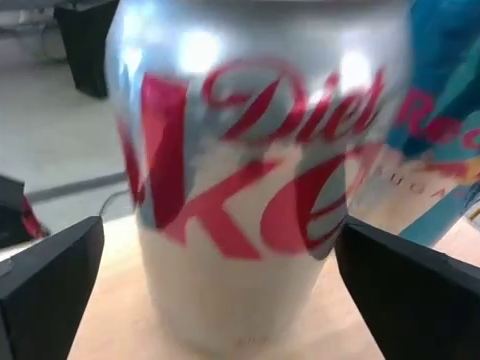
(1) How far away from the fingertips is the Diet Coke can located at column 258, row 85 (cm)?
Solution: about 6.5 centimetres
